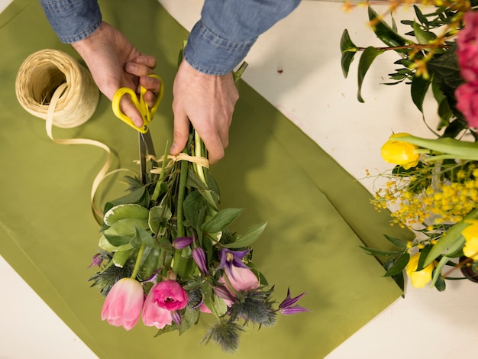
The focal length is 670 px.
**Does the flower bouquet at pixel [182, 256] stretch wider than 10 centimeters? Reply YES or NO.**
YES.

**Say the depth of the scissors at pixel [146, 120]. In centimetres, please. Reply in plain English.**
The distance between the camera and the scissors at pixel [146, 120] comes out to 108 centimeters.

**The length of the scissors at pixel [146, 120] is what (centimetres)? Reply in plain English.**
At its longest, the scissors at pixel [146, 120] measure roughly 17 centimeters.

